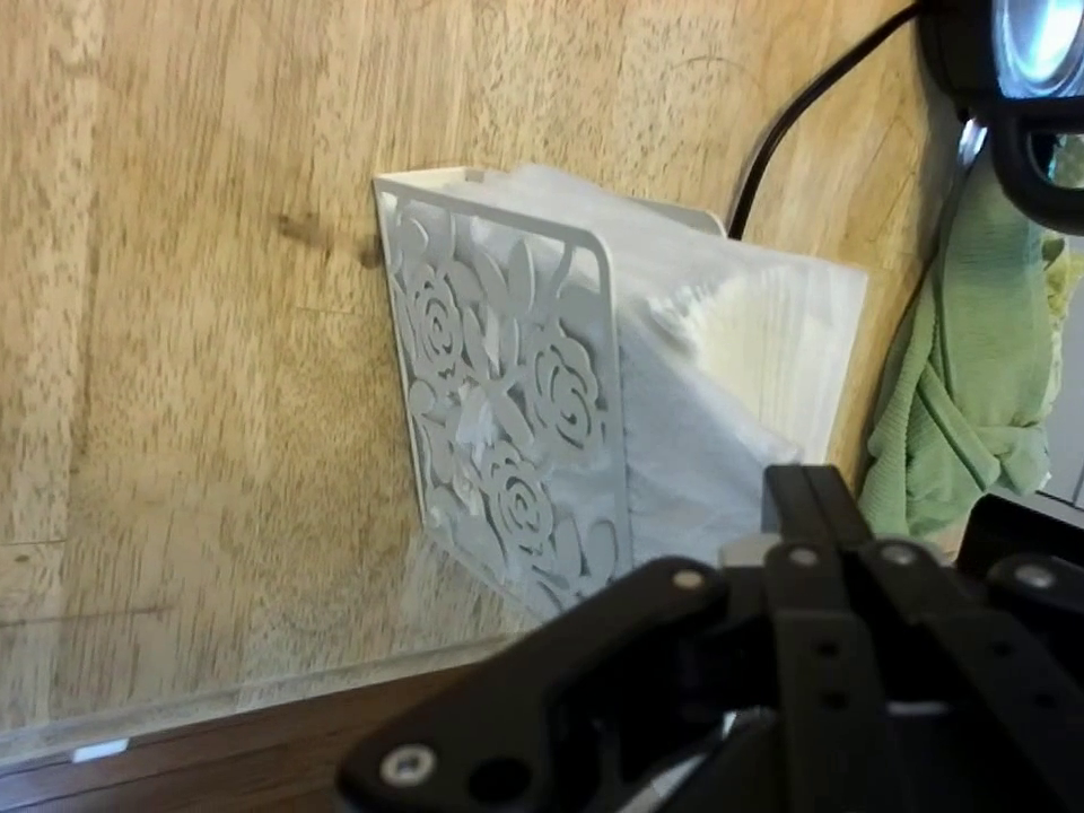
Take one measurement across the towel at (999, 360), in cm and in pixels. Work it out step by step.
True size: about 12.0 cm
Opposite edges: (896, 340), (1060, 373)
Apparent size = sqrt((1060 - 896)^2 + (373 - 340)^2) = 167 px
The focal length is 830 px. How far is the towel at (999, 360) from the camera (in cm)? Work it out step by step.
Distance = focal length * true size / apparent size = 830 * 12.0 / 167 = 59.6 cm
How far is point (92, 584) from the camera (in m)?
0.287
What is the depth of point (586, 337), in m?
0.219
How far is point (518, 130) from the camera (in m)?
0.340
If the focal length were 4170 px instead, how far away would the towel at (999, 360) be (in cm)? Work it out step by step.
Distance = focal length * true size / apparent size = 4170 * 12.0 / 167 = 299.6 cm
